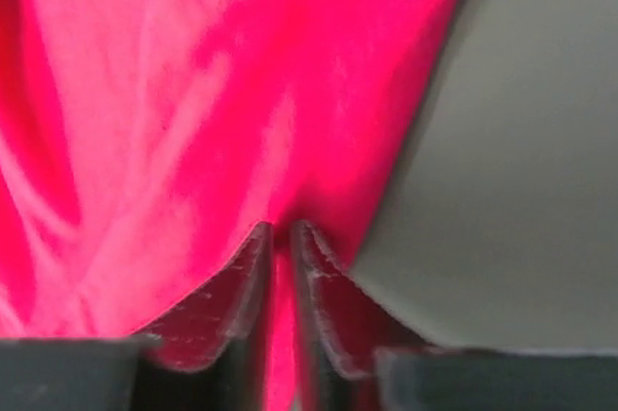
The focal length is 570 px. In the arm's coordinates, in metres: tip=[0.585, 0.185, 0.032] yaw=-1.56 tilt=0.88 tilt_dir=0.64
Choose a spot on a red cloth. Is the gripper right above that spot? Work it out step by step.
Red cloth: at (196, 19)
Where the gripper would land: (282, 230)
Gap right in the picture ≈ -0.017 m
Gap up in the picture ≈ 0.053 m
Picture right, in the arm's axes = (cos(yaw), sin(yaw)) = (cos(-1.56), sin(-1.56)) = (0.011, -1.000)
Picture up, in the arm's axes = (-sin(yaw), cos(yaw)) = (1.000, 0.011)
Move = gap right × picture right + gap up × picture up = -0.017 × (0.011, -1.000) + 0.053 × (1.000, 0.011) = (0.053, 0.018) m
Goal = tip + move = (0.585, 0.185) + (0.053, 0.018) = (0.638, 0.203) m
Distance to move = √(0.053² + 0.018²) = 0.056 m
Lined up (within 0.02 m)? 0.056 ≥ 0.02, so no
